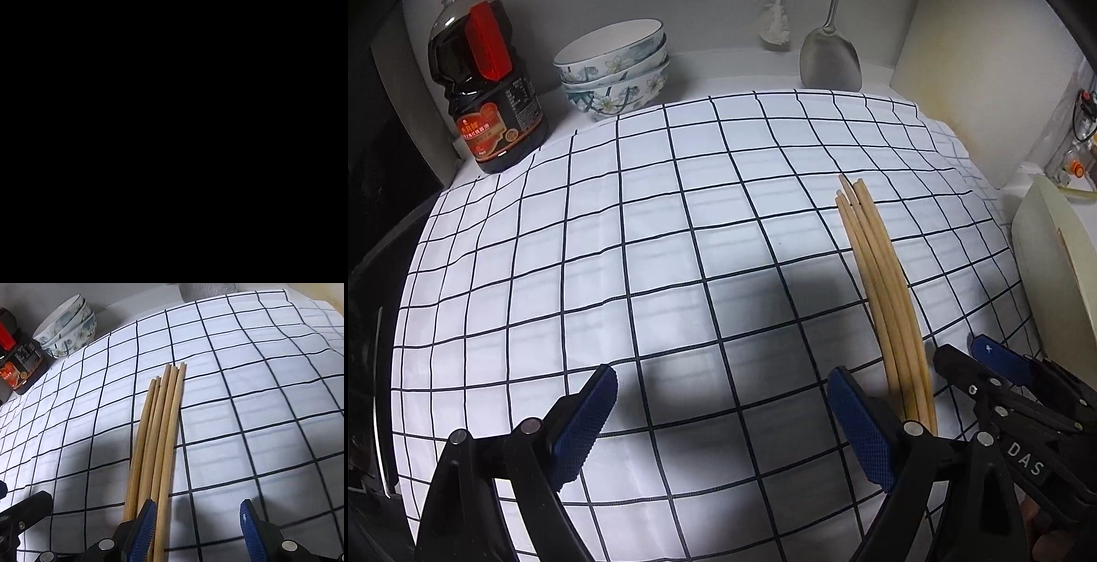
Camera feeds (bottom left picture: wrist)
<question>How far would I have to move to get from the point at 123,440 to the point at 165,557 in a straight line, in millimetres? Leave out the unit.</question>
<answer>109</answer>
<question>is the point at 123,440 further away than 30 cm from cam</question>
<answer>no</answer>
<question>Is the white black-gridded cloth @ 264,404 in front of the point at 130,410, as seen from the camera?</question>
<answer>yes</answer>
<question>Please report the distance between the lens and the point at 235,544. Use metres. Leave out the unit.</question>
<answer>0.109</answer>
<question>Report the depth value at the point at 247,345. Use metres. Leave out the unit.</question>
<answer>0.219</answer>
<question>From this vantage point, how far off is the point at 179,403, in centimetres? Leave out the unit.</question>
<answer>19.2</answer>
